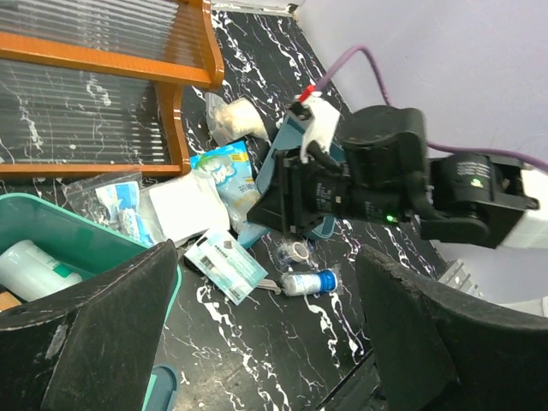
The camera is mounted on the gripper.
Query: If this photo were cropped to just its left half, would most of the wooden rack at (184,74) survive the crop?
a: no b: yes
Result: b
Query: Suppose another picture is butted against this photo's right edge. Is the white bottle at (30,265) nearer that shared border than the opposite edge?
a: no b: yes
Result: a
